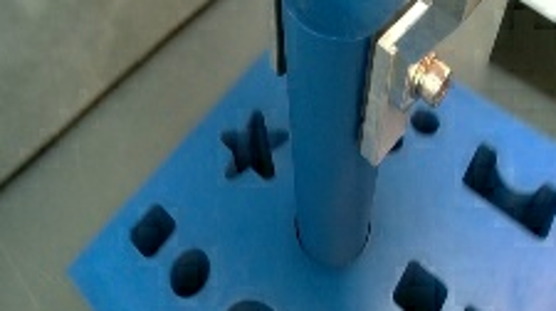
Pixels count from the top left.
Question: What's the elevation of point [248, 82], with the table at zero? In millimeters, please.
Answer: Its height is 48 mm.

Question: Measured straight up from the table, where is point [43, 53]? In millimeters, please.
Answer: Its height is 40 mm.

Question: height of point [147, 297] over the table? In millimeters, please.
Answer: Its height is 49 mm.

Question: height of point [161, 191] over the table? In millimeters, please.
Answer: Its height is 48 mm.

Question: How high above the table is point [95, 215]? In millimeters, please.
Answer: Its height is 0 mm.

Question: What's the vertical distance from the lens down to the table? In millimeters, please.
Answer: It's 243 mm up.

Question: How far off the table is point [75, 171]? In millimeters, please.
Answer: Its height is 0 mm.

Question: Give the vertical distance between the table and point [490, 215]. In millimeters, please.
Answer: It's 50 mm up.

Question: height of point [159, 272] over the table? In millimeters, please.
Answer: It's 49 mm up.

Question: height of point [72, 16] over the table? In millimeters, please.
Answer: Its height is 45 mm.

